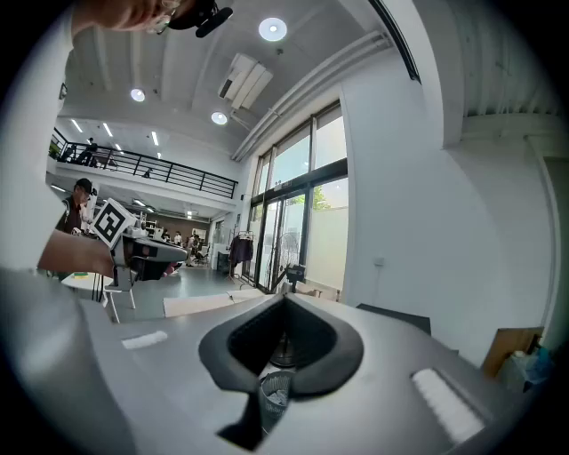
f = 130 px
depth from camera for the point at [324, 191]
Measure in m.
2.27 metres
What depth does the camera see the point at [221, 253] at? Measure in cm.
440 centimetres
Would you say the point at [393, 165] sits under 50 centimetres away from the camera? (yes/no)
No
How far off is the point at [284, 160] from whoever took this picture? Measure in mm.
3479 millimetres
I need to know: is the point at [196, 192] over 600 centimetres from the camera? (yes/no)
No
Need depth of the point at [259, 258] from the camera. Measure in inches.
140 inches
